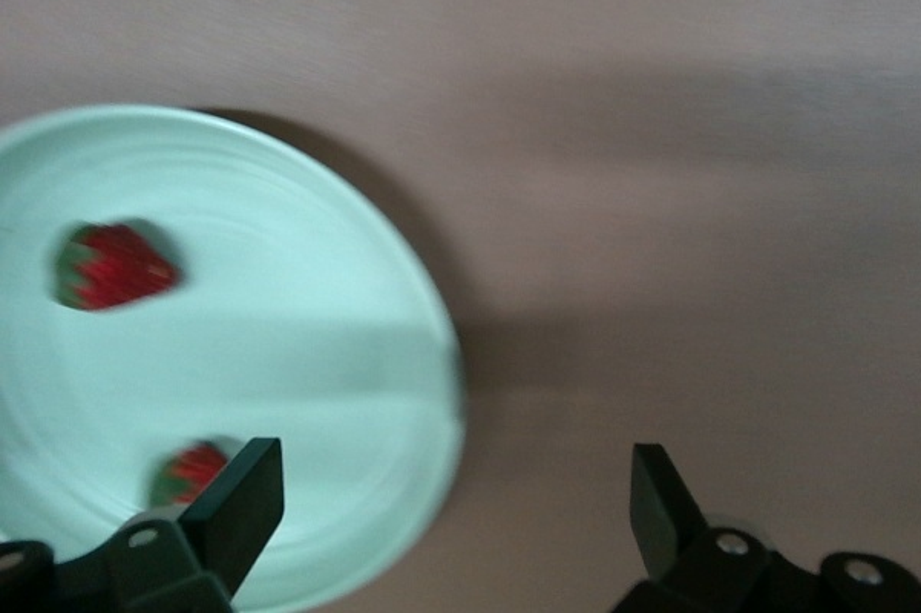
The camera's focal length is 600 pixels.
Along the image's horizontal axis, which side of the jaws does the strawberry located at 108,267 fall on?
left

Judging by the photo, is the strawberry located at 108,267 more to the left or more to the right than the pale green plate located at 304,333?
left

